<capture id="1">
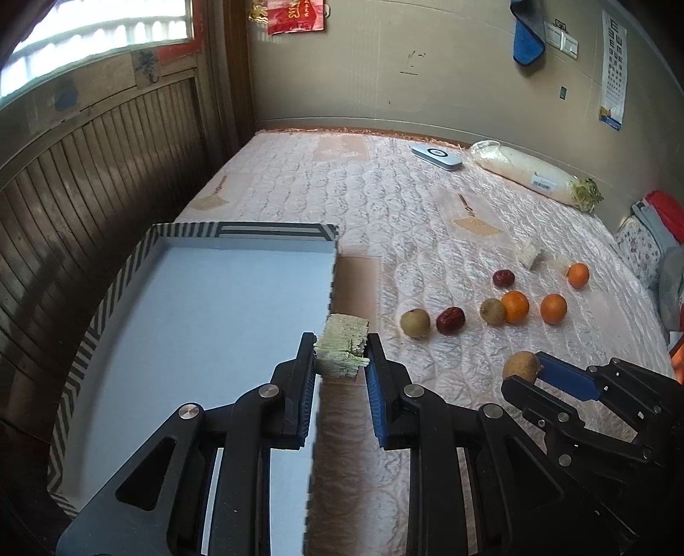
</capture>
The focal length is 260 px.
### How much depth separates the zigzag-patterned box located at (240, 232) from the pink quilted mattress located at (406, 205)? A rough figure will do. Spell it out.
Three inches.

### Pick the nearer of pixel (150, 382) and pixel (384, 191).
Pixel (150, 382).

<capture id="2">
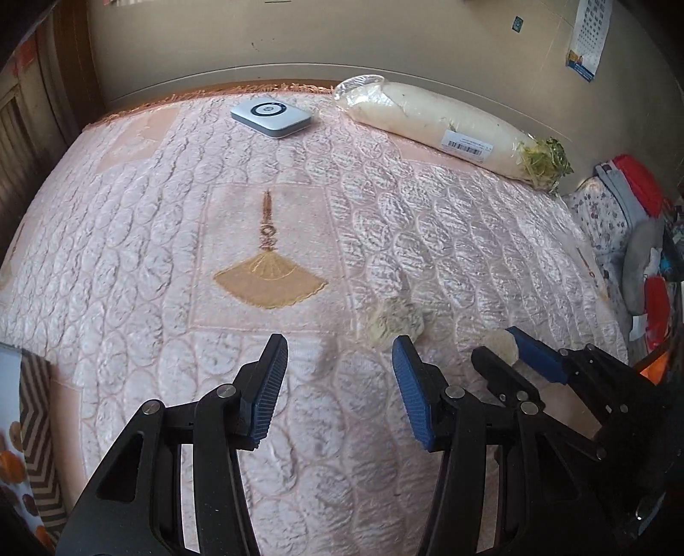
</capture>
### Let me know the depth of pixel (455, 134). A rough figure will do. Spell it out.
Nine inches.

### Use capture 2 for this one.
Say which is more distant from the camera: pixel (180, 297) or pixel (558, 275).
Pixel (558, 275).

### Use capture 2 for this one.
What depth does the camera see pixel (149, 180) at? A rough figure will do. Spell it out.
Eight inches.

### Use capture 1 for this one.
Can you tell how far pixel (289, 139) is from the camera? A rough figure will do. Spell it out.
Twenty inches.

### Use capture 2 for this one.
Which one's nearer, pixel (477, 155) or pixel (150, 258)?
Pixel (150, 258).

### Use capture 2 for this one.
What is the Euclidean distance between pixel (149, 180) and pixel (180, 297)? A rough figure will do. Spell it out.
Six inches.

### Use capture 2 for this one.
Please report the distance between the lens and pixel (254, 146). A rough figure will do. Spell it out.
Nine inches.

